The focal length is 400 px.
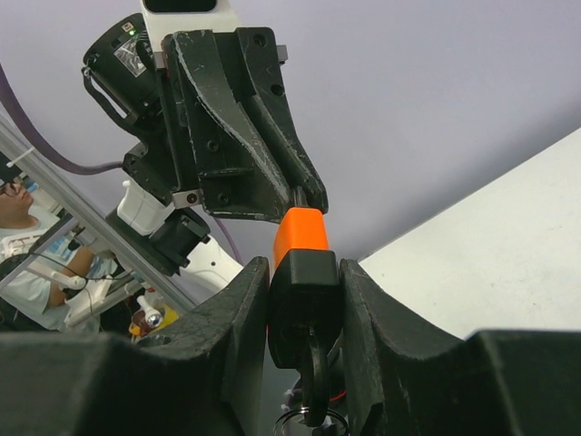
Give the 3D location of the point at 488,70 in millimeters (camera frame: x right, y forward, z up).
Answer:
(378, 727, 281)

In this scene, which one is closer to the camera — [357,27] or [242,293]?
[242,293]

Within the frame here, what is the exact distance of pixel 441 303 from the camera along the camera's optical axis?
0.65 metres

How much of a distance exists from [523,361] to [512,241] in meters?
0.72

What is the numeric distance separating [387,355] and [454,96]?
30.66 inches

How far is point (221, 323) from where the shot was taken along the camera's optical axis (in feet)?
0.28

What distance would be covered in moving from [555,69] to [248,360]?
2.945ft

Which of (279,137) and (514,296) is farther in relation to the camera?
(514,296)

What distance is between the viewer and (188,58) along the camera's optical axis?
0.655ft

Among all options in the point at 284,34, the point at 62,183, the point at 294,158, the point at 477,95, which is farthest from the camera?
the point at 477,95

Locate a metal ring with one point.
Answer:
(290, 414)

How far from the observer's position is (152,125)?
312mm

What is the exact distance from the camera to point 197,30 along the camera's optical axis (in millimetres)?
205

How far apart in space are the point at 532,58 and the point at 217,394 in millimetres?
879

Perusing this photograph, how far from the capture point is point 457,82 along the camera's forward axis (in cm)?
72.9

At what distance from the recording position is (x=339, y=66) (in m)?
0.68

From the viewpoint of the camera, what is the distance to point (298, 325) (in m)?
0.12

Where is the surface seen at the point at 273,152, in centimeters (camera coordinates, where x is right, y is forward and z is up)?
(-0.8, 18.8, 3.1)
